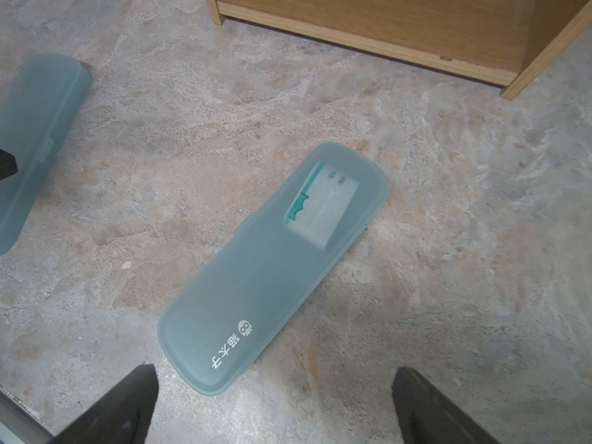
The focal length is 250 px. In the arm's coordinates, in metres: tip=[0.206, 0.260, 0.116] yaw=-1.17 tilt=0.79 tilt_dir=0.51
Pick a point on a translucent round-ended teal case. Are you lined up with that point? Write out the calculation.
Translucent round-ended teal case: at (248, 290)
Spot straight below the gripper: (292, 346)
Offset right in the picture ≈ -0.032 m
Offset up in the picture ≈ 0.038 m
Picture right, in the arm's axes = (cos(yaw), sin(yaw)) = (cos(-1.17), sin(-1.17)) = (0.390, -0.921)
Picture up, in the arm's axes = (-sin(yaw), cos(yaw)) = (0.921, 0.390)
Move = offset right * picture right + offset up * picture up = -0.032 * (0.390, -0.921) + 0.038 * (0.921, 0.390) = (0.023, 0.044) m
Target = tip + move = (0.206, 0.260) + (0.023, 0.044) = (0.229, 0.304) m
Distance to move = sqrt(0.023^2 + 0.044^2) = 0.050 m
Lined up (within 0.02 m)? 0.050 >= 0.02, so no
